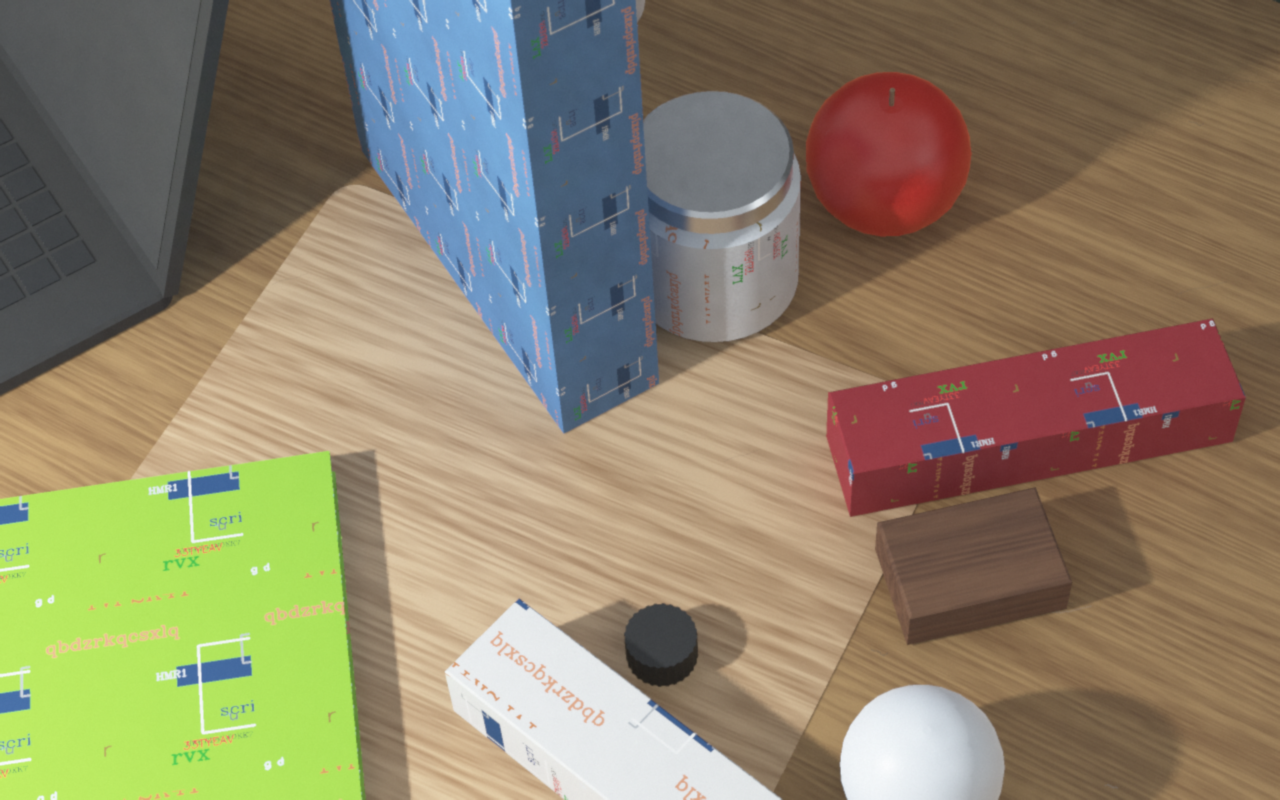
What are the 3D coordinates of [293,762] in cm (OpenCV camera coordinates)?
(-14.6, 15.3, 102.5)

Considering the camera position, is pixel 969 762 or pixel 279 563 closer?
pixel 969 762

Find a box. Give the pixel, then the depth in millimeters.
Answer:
[1033, 417], 1083 millimeters

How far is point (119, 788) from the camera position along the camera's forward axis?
1022 millimetres

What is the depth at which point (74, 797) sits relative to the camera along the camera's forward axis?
40.17 inches

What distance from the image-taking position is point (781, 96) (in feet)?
4.083

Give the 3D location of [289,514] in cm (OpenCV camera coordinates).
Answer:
(-15.8, 5.2, 109.4)

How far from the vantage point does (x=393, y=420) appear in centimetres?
114.2

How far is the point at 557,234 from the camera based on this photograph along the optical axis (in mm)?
1014

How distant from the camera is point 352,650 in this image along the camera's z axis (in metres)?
1.075

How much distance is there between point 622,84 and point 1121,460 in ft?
1.016

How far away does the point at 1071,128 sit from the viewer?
122.5 centimetres

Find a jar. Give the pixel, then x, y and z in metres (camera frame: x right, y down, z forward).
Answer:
(721, 215), at (0.036, -0.082, 1.079)

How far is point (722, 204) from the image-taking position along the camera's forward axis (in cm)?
108.1

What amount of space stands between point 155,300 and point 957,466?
39.5cm

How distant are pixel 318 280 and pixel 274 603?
0.192 m

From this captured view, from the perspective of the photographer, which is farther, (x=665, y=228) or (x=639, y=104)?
(x=665, y=228)

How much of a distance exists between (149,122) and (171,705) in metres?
0.279
